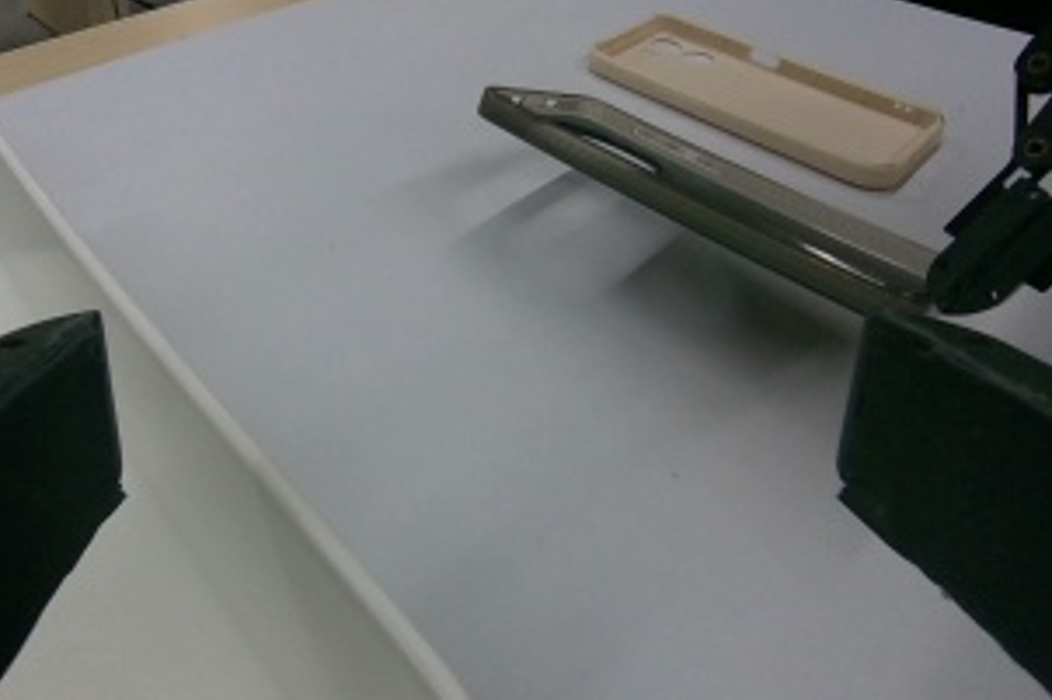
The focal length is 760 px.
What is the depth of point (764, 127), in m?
0.362
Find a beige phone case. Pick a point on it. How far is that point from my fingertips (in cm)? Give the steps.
Where the fingertips would meet: at (482, 332), depth ~ 11.4 cm
Beige phone case: at (844, 130), depth ~ 37.3 cm
Forward = object depth - fingertip depth = 37.3 - 11.4 = 25.9 cm
Right of the fingertips ~ 20.2 cm
Down from the fingertips ~ -8.3 cm
Total distance = sqrt(forward**2 + right**2 + down**2) = sqrt(25.9**2 + 20.2**2 + (-8.3)**2) = 33.9 cm
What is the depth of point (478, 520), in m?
0.215
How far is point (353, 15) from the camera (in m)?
0.470
